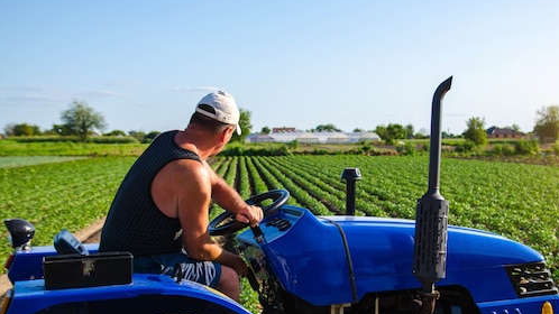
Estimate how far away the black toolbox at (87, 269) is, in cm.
233.4
